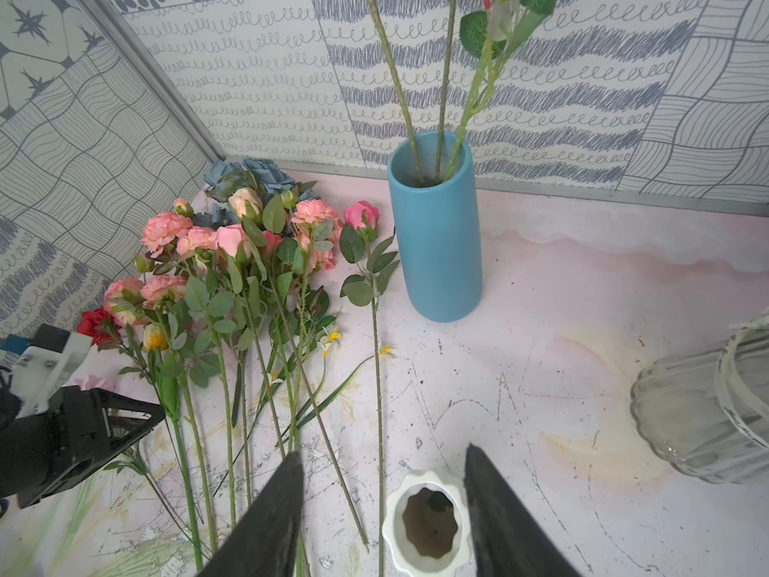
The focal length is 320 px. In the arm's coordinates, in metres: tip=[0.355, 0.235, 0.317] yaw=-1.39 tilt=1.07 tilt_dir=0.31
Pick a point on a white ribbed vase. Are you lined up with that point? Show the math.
White ribbed vase: at (426, 525)
Where the gripper would land if lowered vertically: (427, 491)
Error right in the picture ≈ -0.003 m
Error up in the picture ≈ -0.017 m
Picture right, in the arm's axes = (cos(yaw), sin(yaw)) = (cos(-1.39), sin(-1.39)) = (0.180, -0.984)
Picture up, in the arm's axes = (-sin(yaw), cos(yaw)) = (0.984, 0.180)
Move = error right * picture right + error up * picture up = -0.003 * (0.180, -0.984) + (-0.017) * (0.984, 0.180) = (-0.017, 0.000) m
Goal = tip + move = (0.355, 0.235) + (-0.017, 0.000) = (0.338, 0.235) m
Length of the move = sqrt((-0.017)^2 + 0.000^2) = 0.017 m
Lined up (within 0.02 m)? 0.017 < 0.02, so yes
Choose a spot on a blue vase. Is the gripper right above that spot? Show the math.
Blue vase: at (437, 239)
Where the gripper would land if lowered vertically: (427, 491)
Error right in the picture ≈ 0.022 m
Error up in the picture ≈ 0.183 m
Picture right, in the arm's axes = (cos(yaw), sin(yaw)) = (cos(-1.39), sin(-1.39)) = (0.180, -0.984)
Picture up, in the arm's axes = (-sin(yaw), cos(yaw)) = (0.984, 0.180)
Move = error right * picture right + error up * picture up = 0.022 * (0.180, -0.984) + 0.183 * (0.984, 0.180) = (0.184, 0.011) m
Goal = tip + move = (0.355, 0.235) + (0.184, 0.011) = (0.539, 0.246) m
Length of the move = sqrt(0.184^2 + 0.011^2) = 0.184 m
Lined up (within 0.02 m)? 0.184 >= 0.02, so no
